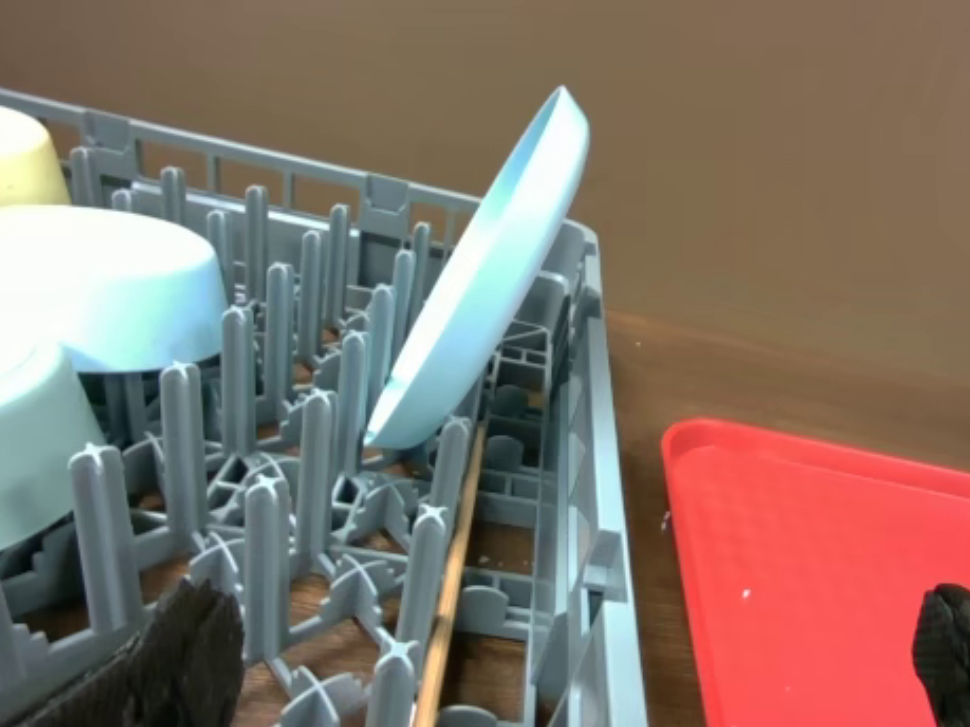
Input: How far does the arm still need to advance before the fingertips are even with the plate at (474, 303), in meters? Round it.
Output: 0.15 meters
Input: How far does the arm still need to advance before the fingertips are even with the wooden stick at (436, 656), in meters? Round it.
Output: 0.09 meters
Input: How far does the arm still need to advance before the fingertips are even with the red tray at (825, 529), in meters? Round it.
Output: 0.26 meters
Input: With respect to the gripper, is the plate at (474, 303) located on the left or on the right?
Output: Left
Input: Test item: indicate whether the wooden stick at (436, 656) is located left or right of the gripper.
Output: Left
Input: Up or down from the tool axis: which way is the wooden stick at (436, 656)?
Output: Down
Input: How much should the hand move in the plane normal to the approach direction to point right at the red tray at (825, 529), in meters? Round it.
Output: 0.15 meters to the right, 0.19 meters down
